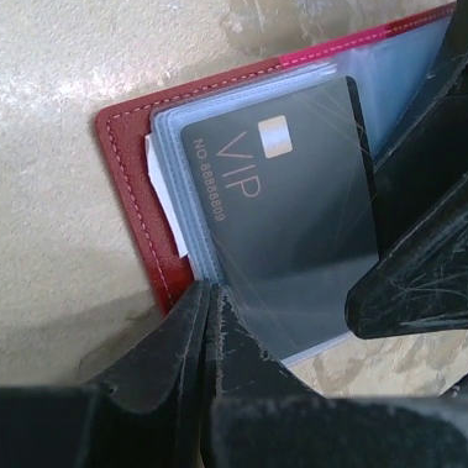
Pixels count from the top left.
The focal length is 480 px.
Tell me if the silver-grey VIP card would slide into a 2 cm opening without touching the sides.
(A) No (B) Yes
(A) No
